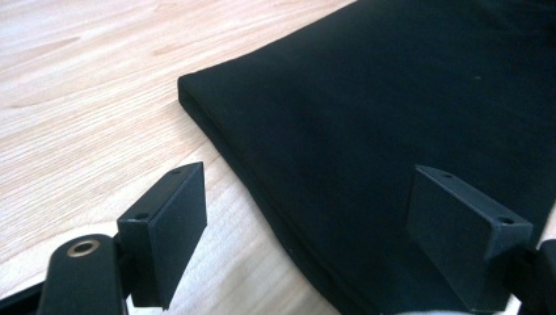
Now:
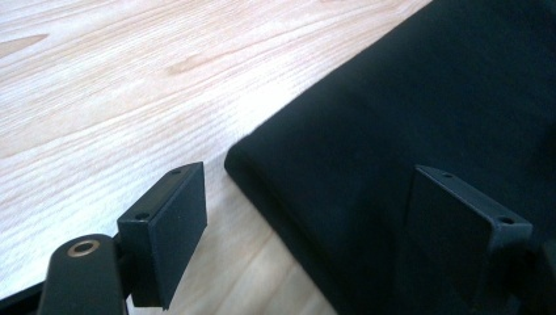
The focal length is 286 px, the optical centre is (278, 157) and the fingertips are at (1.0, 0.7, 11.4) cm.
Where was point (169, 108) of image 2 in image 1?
[150, 73]
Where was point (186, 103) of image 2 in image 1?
[162, 70]
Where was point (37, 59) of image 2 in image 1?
[72, 50]
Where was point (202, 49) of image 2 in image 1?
[179, 39]
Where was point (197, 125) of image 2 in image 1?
[167, 81]
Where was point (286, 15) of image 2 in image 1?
[244, 16]
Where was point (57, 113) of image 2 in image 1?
[79, 78]
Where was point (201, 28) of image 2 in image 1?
[180, 27]
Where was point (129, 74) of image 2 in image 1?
[127, 55]
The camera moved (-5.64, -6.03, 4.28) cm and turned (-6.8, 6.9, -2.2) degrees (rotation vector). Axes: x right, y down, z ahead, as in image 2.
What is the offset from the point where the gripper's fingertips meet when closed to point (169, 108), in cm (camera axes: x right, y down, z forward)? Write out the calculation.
Match in image 1: (150, 73)
Lens distortion: small
Without the rotation = (150, 73) rotated by (6.8, -6.9, 2.2) degrees = (103, 21)
Parallax in y = 21 - 108 = -87 px
Pixels from centre = 21 - 157 = -136 px
Depth = (focal length * move down - pixels from centre * move ahead) / parallax = (286 * (-6.03) - (-136) * 4.28) / (-87) = (-1724.58 - (-582.08)) / (-87) = -1142.5 / (-87) = 13.1 cm
Right of the camera = (x - centre x) * depth / focal length = (169 - 278) * 13.1 / 286 = -5.0 cm
Down from the camera = (y - centre y) * depth / focal length = (108 - 157) * 13.1 / 286 = -2.2 cm
Offset = (right, down, depth) - fingertips = (-5.0, -2.2, 13.1) - (1.0, 0.7, 11.4) = (-6.0, -2.9, 1.7) cm
Between the fingers? no
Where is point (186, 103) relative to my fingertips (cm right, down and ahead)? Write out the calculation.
Match in image 1: (162, 70)
Lens distortion: small
Without the rotation = (162, 70) rotated by (6.8, -6.9, 2.2) degrees = (117, 19)
Parallax in y = 19 - 103 = -84 px
Pixels from centre = 19 - 157 = -138 px
Depth = (focal length * move down - pixels from centre * move ahead) / parallax = (286 * (-6.03) - (-138) * 4.28) / (-84) = (-1724.58 - (-590.64)) / (-84) = -1133.94 / (-84) = 13.5 cm
Right of the camera = (x - centre x) * depth / focal length = (186 - 278) * 13.5 / 286 = -4.3 cm
Down from the camera = (y - centre y) * depth / focal length = (103 - 157) * 13.5 / 286 = -2.5 cm
Offset = (right, down, depth) - fingertips = (-4.3, -2.5, 13.5) - (1.0, 0.7, 11.4) = (-5.3, -3.2, 2.1) cm
Between the fingers? no
